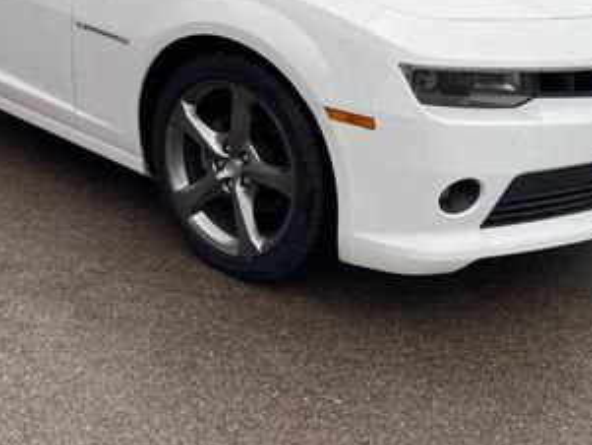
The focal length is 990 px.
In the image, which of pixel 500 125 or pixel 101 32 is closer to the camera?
pixel 500 125

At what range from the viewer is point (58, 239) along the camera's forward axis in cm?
369

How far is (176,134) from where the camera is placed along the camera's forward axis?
3.44 meters

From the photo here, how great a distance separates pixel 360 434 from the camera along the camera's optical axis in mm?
2698

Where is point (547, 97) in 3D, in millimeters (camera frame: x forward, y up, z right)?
(2937, 366, 730)

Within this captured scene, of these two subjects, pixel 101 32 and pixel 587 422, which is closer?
pixel 587 422

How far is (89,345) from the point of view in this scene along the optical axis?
300 cm

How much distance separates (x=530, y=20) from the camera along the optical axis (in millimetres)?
2965

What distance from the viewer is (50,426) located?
262 centimetres

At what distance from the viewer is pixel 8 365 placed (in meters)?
2.86

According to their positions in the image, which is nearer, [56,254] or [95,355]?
[95,355]

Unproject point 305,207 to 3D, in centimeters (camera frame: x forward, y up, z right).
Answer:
(309, 5, 3)

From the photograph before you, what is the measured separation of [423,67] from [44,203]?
74.2 inches

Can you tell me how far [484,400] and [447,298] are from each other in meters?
0.61

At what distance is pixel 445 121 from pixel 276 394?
0.90 meters

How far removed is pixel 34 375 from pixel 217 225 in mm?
942

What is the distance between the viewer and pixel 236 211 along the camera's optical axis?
3.34m

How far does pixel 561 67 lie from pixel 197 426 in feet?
4.74

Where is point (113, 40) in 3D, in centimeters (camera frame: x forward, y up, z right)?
(345, 65, -65)

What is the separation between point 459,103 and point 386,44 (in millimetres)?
269

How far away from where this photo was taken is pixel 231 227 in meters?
3.52
